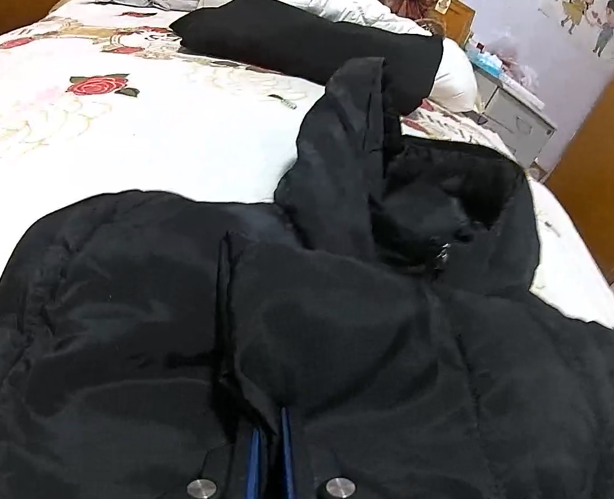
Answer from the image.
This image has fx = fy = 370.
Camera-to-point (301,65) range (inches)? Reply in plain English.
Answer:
26.1 in, roughly.
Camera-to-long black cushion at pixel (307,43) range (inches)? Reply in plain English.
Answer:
25.5 in, roughly.
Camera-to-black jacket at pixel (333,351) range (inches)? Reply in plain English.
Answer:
5.3 in, roughly.
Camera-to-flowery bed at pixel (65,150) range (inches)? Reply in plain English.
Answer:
11.1 in, roughly.
